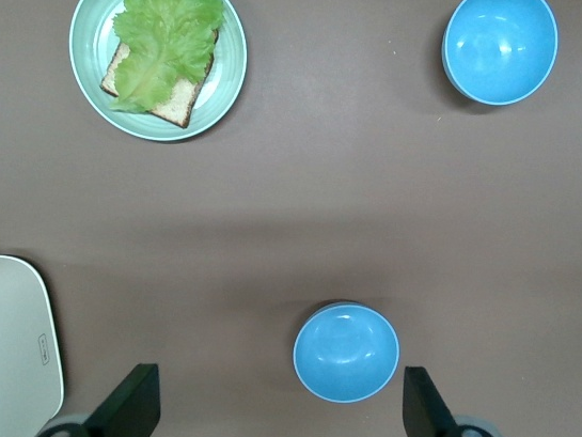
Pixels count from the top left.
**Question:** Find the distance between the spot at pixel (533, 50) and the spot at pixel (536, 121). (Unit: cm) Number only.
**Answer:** 9

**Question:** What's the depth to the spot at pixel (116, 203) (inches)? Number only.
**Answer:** 21

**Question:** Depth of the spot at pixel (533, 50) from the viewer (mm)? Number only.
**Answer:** 486

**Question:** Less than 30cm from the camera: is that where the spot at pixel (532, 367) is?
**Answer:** No

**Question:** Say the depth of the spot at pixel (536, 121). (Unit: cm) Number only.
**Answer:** 52

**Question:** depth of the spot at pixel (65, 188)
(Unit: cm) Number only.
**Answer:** 53

